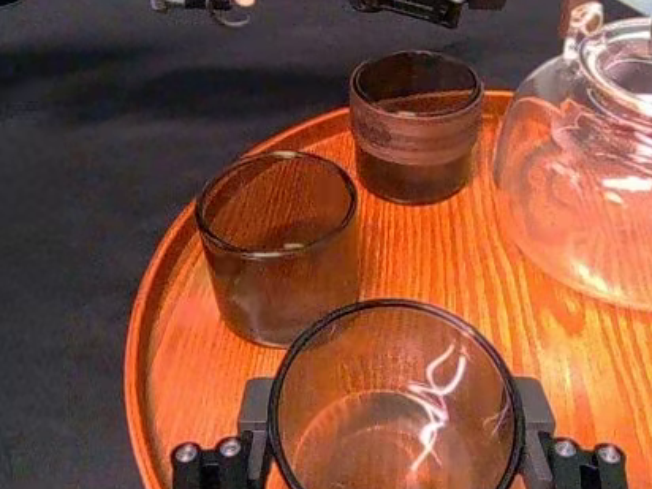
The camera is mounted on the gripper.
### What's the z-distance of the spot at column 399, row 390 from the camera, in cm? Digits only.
21

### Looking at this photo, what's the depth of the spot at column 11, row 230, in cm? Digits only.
35

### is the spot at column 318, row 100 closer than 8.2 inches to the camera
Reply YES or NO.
NO

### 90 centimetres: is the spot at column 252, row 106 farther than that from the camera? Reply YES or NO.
NO

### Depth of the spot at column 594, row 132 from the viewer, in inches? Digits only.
10

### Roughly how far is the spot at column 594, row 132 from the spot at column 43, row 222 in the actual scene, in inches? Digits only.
11

